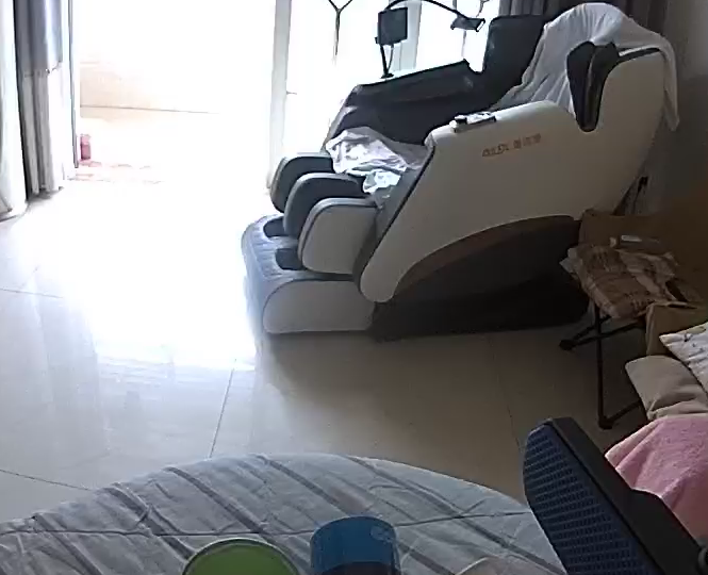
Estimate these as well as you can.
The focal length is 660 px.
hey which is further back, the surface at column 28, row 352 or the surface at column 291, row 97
The surface at column 291, row 97.
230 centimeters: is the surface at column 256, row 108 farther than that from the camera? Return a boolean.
True
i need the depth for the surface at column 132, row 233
250 centimeters.
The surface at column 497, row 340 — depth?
216 centimeters.
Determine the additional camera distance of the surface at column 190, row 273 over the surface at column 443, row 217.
47 centimeters.
